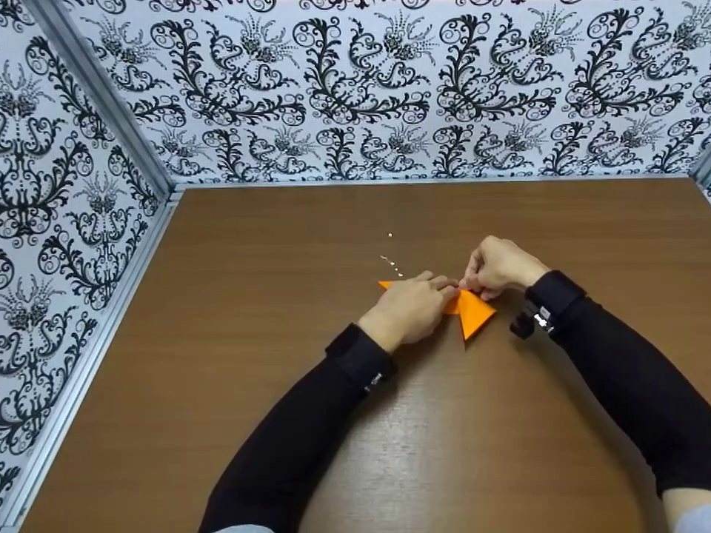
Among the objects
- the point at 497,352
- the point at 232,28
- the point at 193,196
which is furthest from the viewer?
the point at 193,196

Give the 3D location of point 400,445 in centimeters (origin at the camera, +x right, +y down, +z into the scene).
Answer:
(6.2, 23.6, 50.9)

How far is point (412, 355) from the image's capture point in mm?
595

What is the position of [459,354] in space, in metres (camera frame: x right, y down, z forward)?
(0.162, 0.137, 0.584)

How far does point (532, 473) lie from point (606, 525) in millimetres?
90

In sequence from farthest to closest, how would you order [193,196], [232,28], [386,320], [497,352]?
[193,196] > [232,28] > [497,352] > [386,320]

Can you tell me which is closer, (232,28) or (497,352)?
(497,352)

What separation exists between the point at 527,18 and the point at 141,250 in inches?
33.52

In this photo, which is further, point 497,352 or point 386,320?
point 497,352

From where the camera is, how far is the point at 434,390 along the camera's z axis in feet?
1.817

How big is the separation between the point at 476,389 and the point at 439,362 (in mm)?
67

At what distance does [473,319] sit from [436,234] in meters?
0.207

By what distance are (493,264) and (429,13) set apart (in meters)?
0.405

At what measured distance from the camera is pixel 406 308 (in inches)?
20.65

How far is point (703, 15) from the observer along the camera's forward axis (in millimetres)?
556

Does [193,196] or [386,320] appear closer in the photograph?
[386,320]

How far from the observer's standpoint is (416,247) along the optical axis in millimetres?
720

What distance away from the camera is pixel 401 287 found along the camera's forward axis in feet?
1.843

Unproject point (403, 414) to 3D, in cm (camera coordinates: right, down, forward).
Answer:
(6.9, 20.7, 53.7)

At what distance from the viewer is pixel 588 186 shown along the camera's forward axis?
809 millimetres

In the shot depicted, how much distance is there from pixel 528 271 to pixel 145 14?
714mm

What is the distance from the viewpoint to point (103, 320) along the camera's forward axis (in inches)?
29.93

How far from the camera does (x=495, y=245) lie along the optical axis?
23.03 inches
